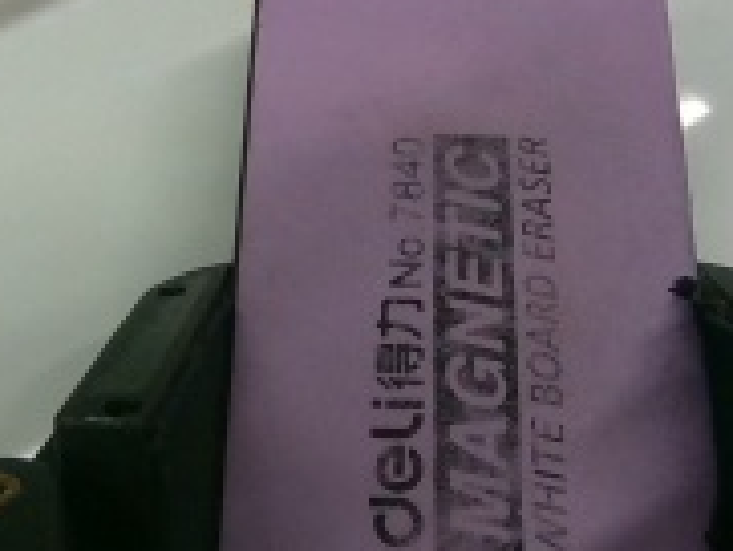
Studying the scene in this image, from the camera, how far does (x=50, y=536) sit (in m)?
0.058

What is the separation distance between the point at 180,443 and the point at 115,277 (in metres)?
0.064

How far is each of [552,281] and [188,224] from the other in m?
0.064

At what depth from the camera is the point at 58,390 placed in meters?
0.124

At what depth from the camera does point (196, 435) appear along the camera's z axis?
0.245ft

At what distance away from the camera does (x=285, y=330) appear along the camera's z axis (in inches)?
3.36

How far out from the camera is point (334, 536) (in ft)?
0.255

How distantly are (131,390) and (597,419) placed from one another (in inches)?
1.68

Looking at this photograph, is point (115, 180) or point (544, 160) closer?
point (544, 160)

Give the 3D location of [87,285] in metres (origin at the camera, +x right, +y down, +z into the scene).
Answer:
(-0.041, 0.002, 0.129)

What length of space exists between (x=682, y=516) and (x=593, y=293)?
0.023 meters

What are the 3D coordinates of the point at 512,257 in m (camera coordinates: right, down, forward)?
(0.015, -0.002, 0.088)

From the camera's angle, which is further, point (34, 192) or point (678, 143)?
point (34, 192)

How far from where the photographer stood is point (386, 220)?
9.0 centimetres

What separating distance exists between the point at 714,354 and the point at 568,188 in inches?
0.87

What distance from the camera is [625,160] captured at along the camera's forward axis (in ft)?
0.305

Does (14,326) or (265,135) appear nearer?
(265,135)

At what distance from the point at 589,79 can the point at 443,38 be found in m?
0.017

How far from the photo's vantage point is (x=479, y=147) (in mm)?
93

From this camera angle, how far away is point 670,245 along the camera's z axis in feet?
0.293

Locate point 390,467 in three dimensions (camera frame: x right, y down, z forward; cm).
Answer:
(0.2, 1.8, 8.0)
